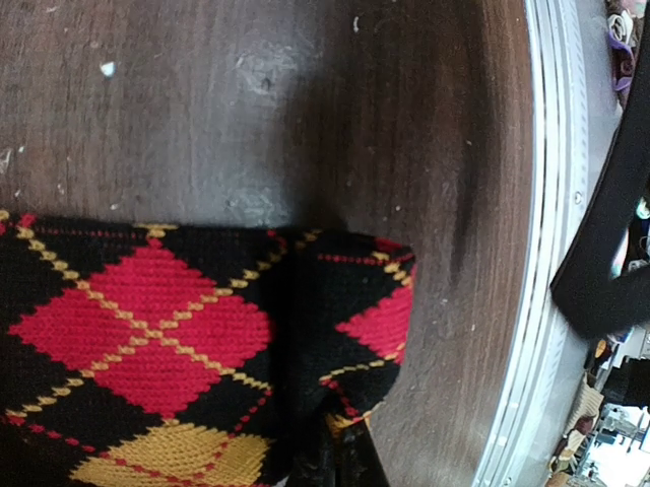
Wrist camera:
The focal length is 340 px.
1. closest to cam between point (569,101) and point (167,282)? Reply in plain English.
Point (167,282) is the nearer one.
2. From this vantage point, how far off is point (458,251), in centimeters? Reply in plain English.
I'd say 13.2 centimeters.
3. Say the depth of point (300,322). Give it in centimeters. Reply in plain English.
7.4 centimeters.
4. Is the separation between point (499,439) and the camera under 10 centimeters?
no
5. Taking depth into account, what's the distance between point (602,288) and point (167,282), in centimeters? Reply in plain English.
They're about 9.4 centimeters apart.
